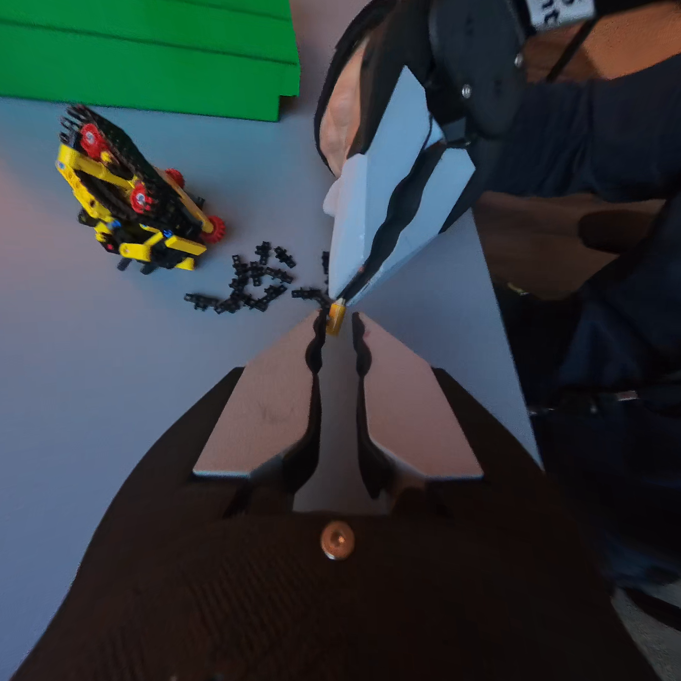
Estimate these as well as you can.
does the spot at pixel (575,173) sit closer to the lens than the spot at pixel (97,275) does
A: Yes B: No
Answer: B
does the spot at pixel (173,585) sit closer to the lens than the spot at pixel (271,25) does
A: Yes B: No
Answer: A
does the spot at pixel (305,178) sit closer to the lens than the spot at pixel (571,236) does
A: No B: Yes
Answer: B
